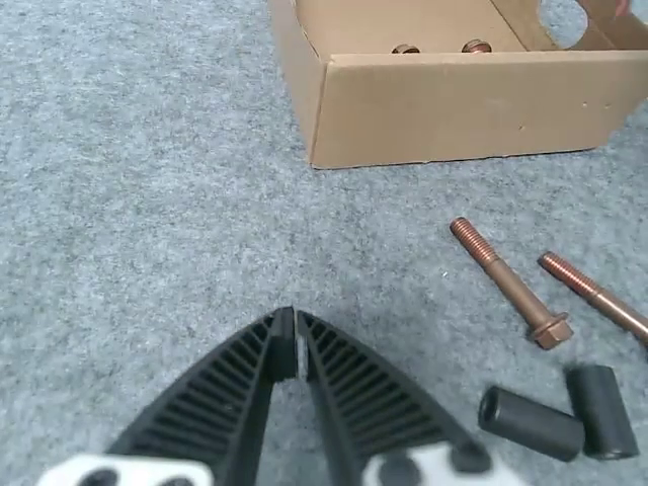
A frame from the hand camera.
**Question:** Point (19, 181) is less than 10 cm from camera, true?
**Answer:** no

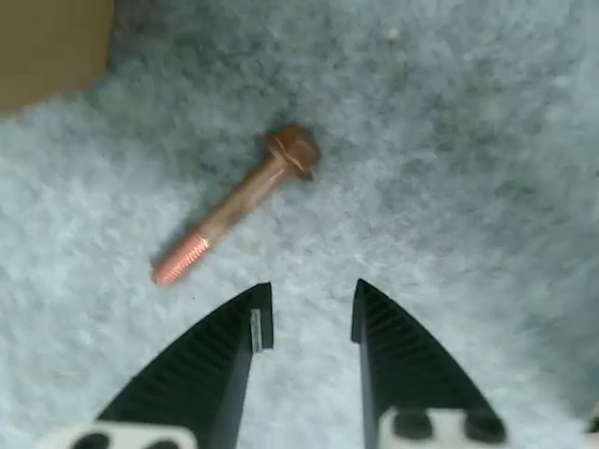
**Question:** Point (257, 413) is less than 30 cm from camera, true?
**Answer:** yes

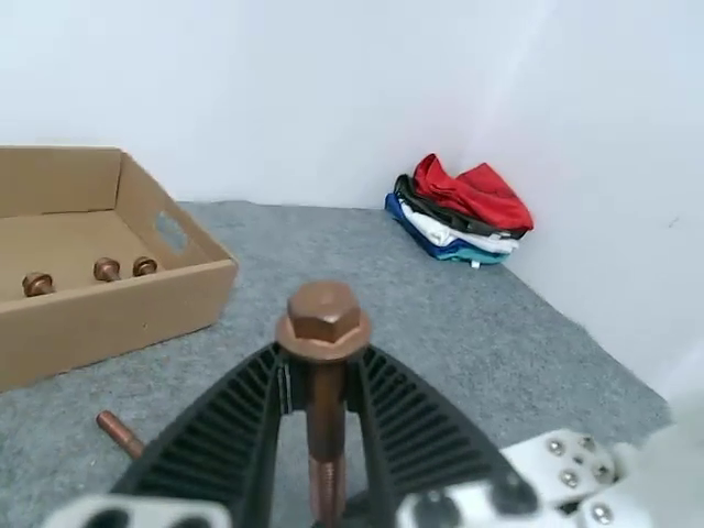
**Question:** Point (328, 63) is less than 110 cm from camera, true?
**Answer:** yes

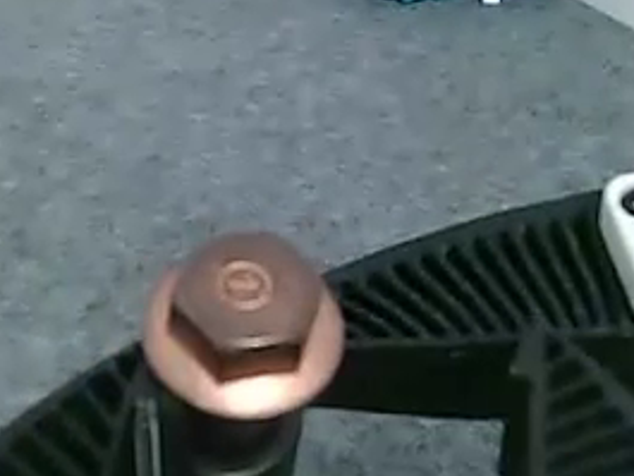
**Question:** Point (288, 41) is less than 40 cm from camera, true?
**Answer:** no

